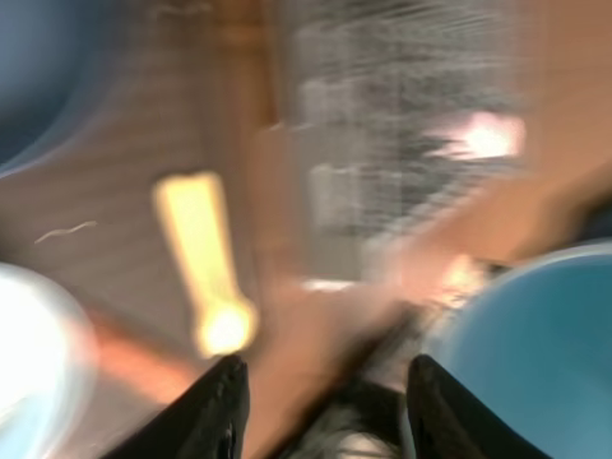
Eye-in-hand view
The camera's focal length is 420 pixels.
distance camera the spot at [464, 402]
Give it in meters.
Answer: ~0.07 meters
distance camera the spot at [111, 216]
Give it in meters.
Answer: ~0.28 meters
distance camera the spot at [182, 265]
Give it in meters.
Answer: ~0.32 meters
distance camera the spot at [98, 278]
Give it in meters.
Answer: ~0.27 meters
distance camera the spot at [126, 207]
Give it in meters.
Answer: ~0.28 meters
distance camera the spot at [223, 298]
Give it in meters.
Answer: ~0.36 meters
